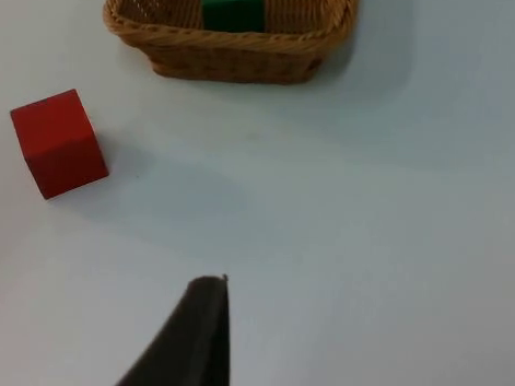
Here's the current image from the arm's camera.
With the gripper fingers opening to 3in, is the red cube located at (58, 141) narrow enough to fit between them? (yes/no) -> yes
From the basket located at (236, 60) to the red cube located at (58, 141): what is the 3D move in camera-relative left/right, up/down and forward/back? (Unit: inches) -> left 4.7in; down 2.5in; back 2.3in
